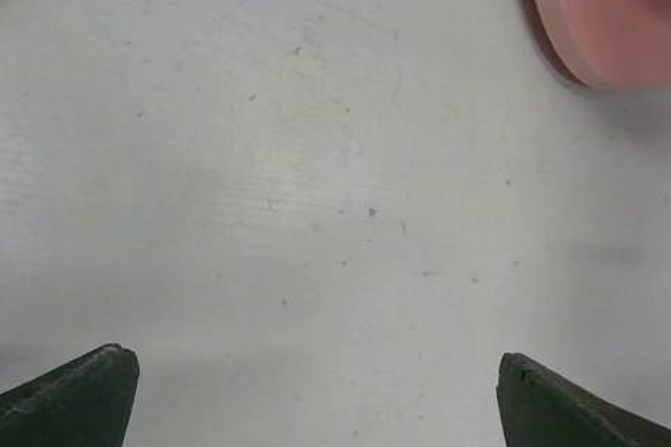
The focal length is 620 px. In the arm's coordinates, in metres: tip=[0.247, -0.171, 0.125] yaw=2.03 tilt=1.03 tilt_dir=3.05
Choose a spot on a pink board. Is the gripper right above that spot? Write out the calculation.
Pink board: at (656, 6)
Where the gripper would land: (122, 319)
Error right in the picture ≈ 0.375 m
Error up in the picture ≈ 0.204 m
Picture right, in the arm's axes = (cos(yaw), sin(yaw)) = (cos(2.03), sin(2.03)) = (-0.443, 0.896)
Picture up, in the arm's axes = (-sin(yaw), cos(yaw)) = (-0.896, -0.443)
Move = error right × picture right + error up × picture up = 0.375 × (-0.443, 0.896) + 0.204 × (-0.896, -0.443) = (-0.349, 0.246) m
New position = tip + move = (0.247, -0.171) + (-0.349, 0.246) = (-0.102, 0.075) m
Length of the move = √((-0.349)² + 0.246²) = 0.427 m
Lined up (within 0.02 m)? 0.427 ≥ 0.02, so no
